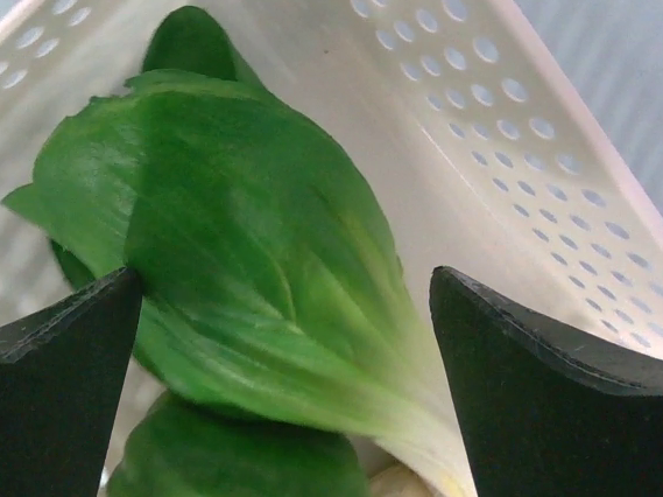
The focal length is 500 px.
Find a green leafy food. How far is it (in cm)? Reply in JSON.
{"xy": [197, 455], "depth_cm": 16.6}
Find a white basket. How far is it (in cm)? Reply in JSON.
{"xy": [382, 35], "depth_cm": 18.1}
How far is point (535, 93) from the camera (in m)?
0.140
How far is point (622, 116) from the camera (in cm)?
23.2
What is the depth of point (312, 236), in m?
0.149
